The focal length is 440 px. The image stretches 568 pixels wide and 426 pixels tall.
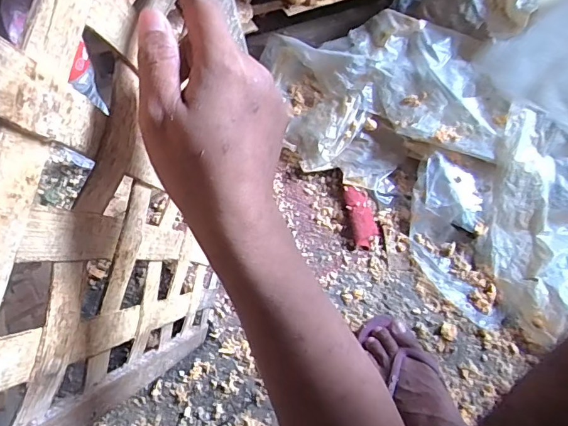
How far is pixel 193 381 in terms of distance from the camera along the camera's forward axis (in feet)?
1.955

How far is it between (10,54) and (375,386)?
0.862ft

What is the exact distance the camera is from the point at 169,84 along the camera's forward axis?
0.217 meters

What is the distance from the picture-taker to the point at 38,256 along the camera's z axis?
0.725 feet

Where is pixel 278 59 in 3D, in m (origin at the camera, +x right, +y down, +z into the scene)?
(-0.013, -0.287, 0.851)

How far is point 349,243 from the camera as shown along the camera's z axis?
736 millimetres

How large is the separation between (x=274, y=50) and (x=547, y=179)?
0.525 m

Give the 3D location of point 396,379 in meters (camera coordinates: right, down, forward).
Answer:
(0.148, 0.221, 0.586)

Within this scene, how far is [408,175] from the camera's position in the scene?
79.4 centimetres

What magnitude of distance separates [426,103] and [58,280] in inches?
27.62

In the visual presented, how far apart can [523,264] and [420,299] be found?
18.0cm

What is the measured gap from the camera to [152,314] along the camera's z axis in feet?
1.337

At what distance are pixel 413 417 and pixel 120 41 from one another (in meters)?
0.502

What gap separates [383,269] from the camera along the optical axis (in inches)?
28.72

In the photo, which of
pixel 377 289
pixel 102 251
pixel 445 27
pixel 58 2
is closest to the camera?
pixel 58 2

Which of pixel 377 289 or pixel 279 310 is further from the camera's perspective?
pixel 377 289

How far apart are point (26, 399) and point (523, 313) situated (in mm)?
692

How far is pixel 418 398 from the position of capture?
54.8cm

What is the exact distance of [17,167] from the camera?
18.9cm

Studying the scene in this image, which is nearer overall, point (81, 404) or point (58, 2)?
point (58, 2)

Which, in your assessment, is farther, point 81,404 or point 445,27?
point 445,27

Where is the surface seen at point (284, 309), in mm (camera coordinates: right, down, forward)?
(0, 54, 246)

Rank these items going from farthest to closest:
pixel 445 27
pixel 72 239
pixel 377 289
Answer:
pixel 445 27, pixel 377 289, pixel 72 239
